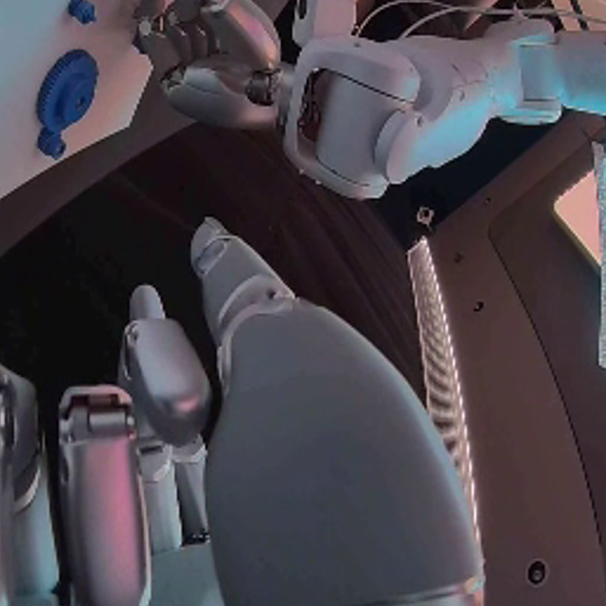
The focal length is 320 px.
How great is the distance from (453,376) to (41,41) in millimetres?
2134

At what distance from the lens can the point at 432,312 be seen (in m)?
2.36

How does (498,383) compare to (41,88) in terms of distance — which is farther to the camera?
(498,383)

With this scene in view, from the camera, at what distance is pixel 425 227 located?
2.94m

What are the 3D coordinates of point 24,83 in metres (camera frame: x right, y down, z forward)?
(-0.191, -0.140, 0.155)

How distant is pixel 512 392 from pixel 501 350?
0.26 meters

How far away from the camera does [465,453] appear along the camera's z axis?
4.953 feet

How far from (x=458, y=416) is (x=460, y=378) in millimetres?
220

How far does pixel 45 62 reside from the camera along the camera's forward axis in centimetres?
16.4

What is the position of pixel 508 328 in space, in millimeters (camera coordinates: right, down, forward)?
(1261, 88, 1778)

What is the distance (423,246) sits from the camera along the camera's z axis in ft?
9.56

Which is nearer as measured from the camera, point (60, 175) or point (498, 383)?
point (60, 175)

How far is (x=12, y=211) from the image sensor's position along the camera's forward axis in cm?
24.1

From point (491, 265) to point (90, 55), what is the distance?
8.174 feet

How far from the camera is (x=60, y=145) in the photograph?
0.724 ft

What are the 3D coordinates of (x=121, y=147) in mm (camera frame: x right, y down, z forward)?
(-264, -200, 414)

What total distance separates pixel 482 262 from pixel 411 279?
649mm

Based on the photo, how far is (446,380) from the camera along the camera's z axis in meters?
1.90

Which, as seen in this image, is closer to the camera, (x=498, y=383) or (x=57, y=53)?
(x=57, y=53)

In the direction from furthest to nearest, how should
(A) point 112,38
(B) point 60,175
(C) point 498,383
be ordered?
(C) point 498,383
(B) point 60,175
(A) point 112,38

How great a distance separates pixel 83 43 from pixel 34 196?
166 millimetres

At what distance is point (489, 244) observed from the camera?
7.541 ft

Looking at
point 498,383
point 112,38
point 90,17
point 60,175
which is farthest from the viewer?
point 498,383
